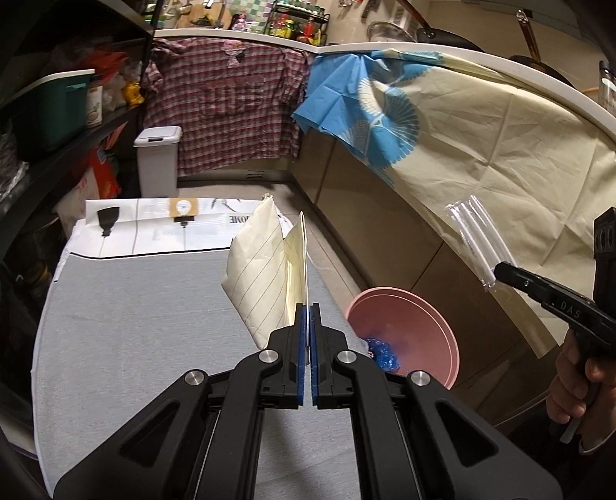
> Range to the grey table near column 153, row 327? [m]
Approx. 0.240 meters.
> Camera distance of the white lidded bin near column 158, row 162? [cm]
Approx. 76.5 centimeters.
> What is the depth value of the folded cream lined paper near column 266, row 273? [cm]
Approx. 12.7 centimeters.
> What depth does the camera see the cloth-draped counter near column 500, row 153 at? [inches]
Approx. 12.3 inches.
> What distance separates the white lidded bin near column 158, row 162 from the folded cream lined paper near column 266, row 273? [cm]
Approx. 93.7 centimeters.
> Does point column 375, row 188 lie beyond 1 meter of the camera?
No.
